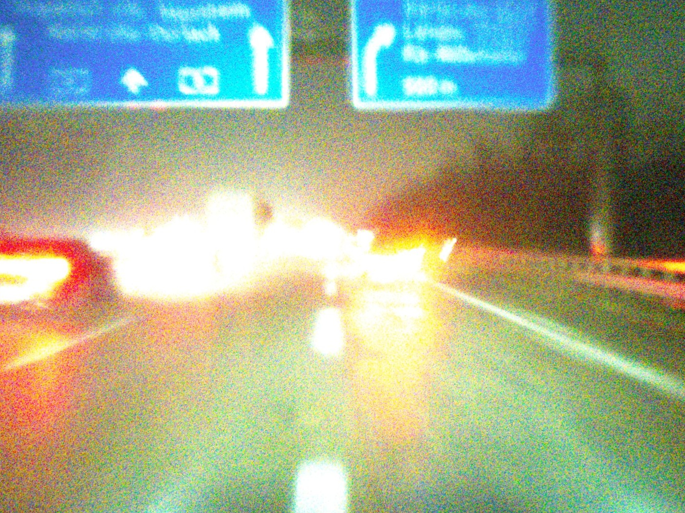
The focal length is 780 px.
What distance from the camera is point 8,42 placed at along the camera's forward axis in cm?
2333

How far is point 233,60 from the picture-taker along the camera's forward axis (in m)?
23.4

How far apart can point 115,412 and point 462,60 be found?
18.7m

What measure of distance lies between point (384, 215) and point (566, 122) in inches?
243

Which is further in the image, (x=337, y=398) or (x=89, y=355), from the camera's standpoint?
(x=89, y=355)

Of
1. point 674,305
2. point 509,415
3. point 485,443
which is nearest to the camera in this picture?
point 485,443

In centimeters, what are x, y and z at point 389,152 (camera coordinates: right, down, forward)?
(142, -301, 2375)

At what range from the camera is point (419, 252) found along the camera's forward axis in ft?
79.4

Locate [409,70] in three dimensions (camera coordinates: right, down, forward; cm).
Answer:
(202, -536, 2348)

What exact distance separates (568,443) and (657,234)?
2014 centimetres

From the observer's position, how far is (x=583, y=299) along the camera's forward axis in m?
20.8

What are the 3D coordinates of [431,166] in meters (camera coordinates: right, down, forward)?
(2.72, -2.61, 23.78)

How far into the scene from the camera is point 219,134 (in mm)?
23572

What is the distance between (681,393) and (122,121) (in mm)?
19106

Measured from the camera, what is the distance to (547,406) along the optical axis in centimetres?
735

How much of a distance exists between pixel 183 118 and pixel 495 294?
10736 mm

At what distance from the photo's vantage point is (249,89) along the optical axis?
23.4 meters

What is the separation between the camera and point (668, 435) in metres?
6.28

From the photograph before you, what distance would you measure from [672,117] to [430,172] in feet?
38.0

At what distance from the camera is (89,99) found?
2336 cm

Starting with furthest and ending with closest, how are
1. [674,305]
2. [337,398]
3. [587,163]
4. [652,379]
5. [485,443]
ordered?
[587,163]
[674,305]
[652,379]
[337,398]
[485,443]

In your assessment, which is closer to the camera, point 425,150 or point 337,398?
point 337,398

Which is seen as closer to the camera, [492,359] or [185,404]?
[185,404]
